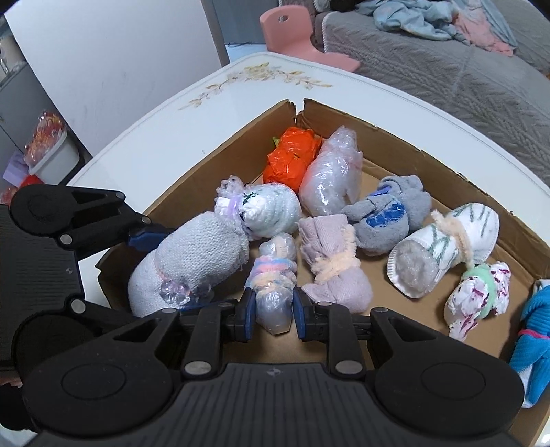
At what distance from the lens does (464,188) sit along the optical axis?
0.489ft

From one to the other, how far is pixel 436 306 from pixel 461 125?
0.785ft

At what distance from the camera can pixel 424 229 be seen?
0.141 m

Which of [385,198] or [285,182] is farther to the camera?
[285,182]

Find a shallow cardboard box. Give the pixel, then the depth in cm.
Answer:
[406, 144], 17.0 cm

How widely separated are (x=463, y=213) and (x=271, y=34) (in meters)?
0.878

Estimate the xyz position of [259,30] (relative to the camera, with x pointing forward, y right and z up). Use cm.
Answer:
(147.0, -10.8, 154.6)

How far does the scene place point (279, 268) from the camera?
0.144 m

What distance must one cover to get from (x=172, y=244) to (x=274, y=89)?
0.274 meters

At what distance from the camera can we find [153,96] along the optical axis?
986mm

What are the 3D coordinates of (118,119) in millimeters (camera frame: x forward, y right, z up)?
(924, -707, 531)

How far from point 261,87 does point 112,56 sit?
938mm

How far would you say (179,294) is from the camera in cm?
13.9

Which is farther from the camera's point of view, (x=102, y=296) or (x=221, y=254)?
(x=102, y=296)

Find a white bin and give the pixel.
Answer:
(52,155)

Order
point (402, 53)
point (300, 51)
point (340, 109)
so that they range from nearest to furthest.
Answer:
point (340, 109) → point (402, 53) → point (300, 51)

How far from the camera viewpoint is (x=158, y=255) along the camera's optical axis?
14.1 centimetres

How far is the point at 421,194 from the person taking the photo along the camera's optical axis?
157mm

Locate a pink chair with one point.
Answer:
[303, 48]

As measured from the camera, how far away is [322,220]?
0.514 feet
